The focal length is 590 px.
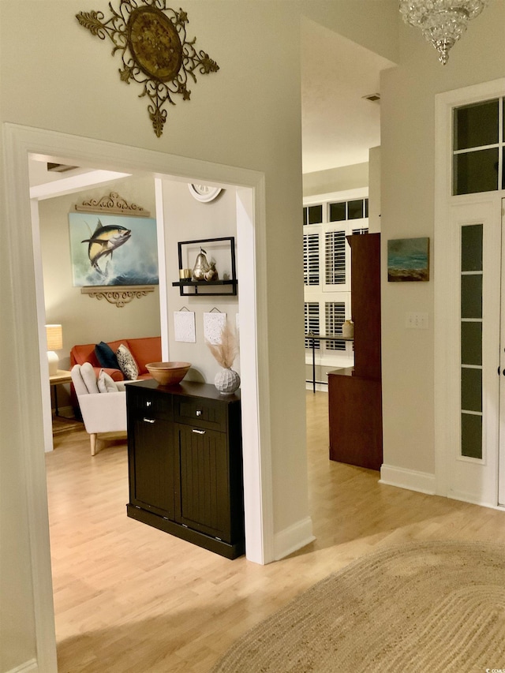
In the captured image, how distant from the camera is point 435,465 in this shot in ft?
13.7

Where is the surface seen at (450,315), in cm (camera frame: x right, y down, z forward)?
(135, -15, 400)

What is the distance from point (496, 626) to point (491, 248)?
225 cm

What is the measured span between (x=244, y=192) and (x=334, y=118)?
271cm

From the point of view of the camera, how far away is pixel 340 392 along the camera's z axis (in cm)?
490

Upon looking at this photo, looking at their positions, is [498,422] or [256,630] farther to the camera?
[498,422]

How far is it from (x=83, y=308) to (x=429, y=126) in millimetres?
4638

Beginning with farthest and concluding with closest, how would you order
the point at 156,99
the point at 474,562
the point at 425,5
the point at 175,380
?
the point at 175,380 > the point at 474,562 > the point at 156,99 > the point at 425,5

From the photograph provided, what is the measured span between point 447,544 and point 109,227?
18.2ft

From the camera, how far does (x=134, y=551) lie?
343 centimetres

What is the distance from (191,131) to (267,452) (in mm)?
1707

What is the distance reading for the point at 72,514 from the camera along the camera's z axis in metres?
4.02

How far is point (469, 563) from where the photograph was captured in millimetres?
3135

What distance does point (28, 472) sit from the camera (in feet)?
7.25

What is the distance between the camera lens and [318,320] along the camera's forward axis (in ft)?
27.0

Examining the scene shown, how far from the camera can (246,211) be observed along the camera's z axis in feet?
10.1

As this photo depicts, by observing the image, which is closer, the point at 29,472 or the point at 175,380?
the point at 29,472

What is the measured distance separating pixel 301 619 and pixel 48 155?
2.27 meters

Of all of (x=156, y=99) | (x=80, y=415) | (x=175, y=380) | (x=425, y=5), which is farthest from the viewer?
(x=80, y=415)

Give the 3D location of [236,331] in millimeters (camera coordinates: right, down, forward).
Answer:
(-101, -30, 3650)

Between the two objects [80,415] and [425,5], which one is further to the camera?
[80,415]

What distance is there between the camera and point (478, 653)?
2.41 meters

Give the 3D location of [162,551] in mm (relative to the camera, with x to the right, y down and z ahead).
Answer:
(-524, 1256, 3428)
